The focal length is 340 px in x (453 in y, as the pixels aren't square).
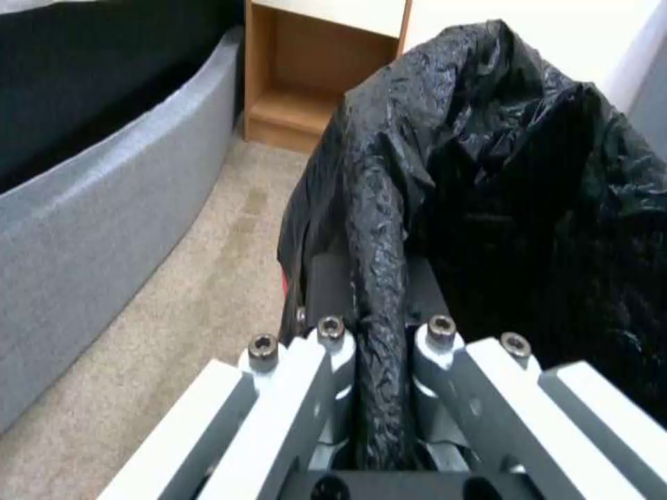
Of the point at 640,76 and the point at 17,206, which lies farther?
the point at 640,76

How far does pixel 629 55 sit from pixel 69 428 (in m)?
1.556

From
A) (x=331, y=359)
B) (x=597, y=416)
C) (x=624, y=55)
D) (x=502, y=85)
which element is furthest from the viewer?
(x=624, y=55)

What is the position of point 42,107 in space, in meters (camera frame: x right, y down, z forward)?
(-0.327, -0.117, 0.376)

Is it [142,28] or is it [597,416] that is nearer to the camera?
[597,416]

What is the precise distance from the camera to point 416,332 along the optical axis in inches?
3.77

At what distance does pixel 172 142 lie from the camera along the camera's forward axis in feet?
1.866

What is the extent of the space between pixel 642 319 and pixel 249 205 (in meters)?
0.695

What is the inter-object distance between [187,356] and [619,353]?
0.482 metres

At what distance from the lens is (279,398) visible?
72 mm

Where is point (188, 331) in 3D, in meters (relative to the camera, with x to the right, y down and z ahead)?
(-0.222, 0.096, 0.515)

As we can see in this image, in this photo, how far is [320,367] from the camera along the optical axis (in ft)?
0.264

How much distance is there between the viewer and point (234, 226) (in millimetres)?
703

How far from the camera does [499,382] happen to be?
0.230ft

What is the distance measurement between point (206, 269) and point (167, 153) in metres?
0.161

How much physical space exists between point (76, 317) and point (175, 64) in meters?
0.375

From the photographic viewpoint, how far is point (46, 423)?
1.300 ft

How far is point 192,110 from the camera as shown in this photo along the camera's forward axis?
2.045 ft

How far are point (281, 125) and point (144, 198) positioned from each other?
19.40 inches

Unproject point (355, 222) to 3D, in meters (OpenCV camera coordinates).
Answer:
(0.007, -0.006, 0.111)

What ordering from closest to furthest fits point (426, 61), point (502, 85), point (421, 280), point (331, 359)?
point (331, 359), point (421, 280), point (426, 61), point (502, 85)

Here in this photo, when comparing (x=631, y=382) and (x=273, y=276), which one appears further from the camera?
(x=273, y=276)

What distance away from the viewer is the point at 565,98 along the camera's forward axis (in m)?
0.168
